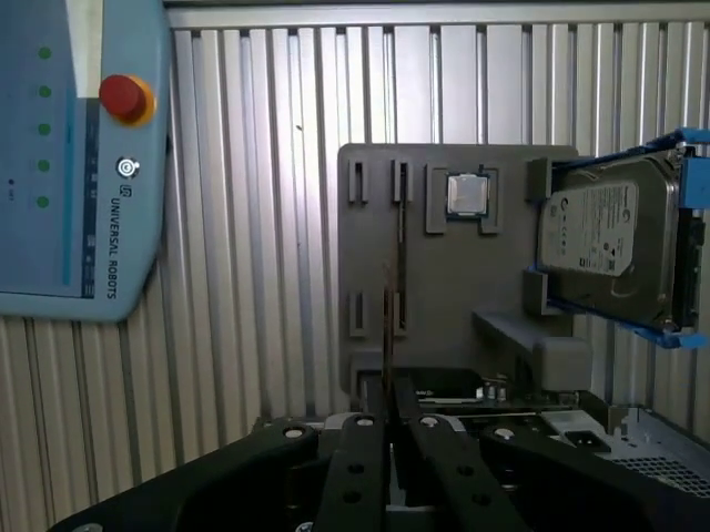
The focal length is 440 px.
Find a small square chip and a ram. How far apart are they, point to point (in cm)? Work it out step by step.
Small square chip: at (467, 195), depth: about 35.8 cm
Ram: at (402, 244), depth: about 36.8 cm
Offset across the image: about 6.6 cm
Depth offset = 36.8 - 35.8 = 1.0 cm
Straight-line distance = sqrt(offset across the image^2 + depth offset^2) = sqrt(6.6^2 + 1.0^2) = 6.7 cm
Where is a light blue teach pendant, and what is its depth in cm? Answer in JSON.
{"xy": [79, 166], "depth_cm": 33.4}
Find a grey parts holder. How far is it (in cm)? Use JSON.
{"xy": [444, 287], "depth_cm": 37.6}
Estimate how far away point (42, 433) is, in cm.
38.7
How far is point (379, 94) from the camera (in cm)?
36.6
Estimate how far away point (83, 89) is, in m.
0.328
